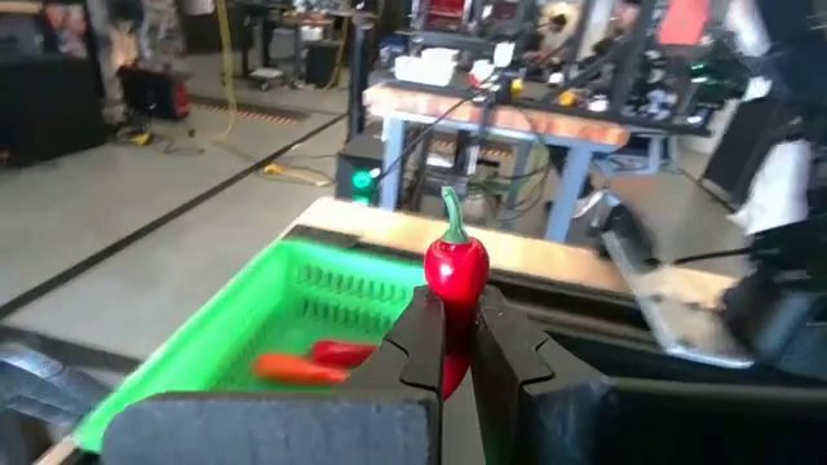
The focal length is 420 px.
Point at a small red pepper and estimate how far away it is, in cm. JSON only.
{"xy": [458, 265], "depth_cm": 9.5}
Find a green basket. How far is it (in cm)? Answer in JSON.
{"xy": [314, 292], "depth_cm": 27.7}
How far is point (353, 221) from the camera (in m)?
0.42
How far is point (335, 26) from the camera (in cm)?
470.0
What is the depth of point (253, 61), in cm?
472.0
